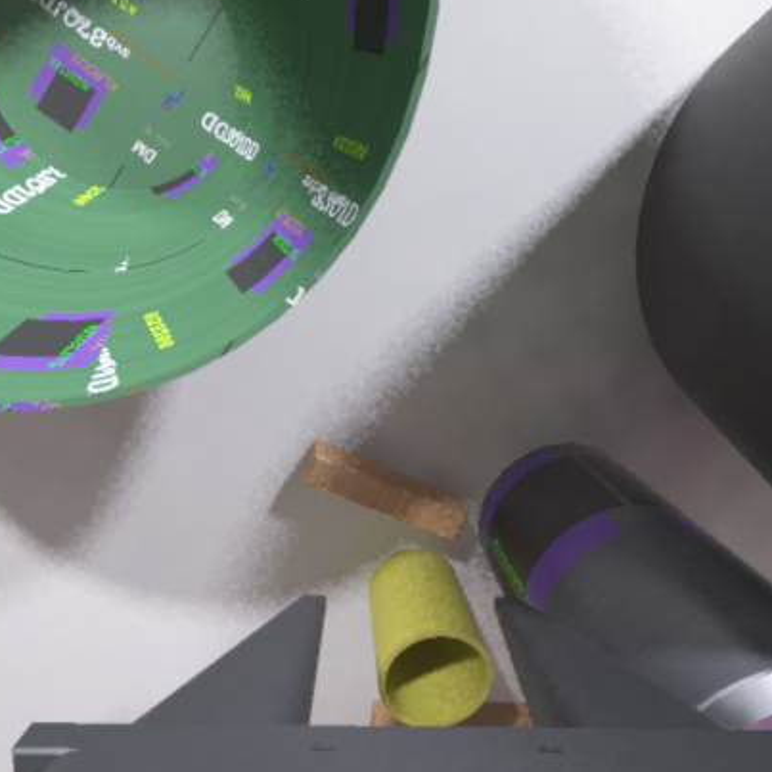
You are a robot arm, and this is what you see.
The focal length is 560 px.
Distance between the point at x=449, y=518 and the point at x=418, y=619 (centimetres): 3.7
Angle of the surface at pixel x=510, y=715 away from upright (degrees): 0
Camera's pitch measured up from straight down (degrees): 17
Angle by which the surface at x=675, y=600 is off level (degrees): 90
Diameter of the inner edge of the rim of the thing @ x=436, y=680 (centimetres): 3.4
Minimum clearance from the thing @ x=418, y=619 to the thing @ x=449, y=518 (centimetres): 1.5
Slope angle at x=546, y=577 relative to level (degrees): 90
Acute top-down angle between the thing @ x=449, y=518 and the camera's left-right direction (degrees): 26
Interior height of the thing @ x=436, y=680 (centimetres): 4.3
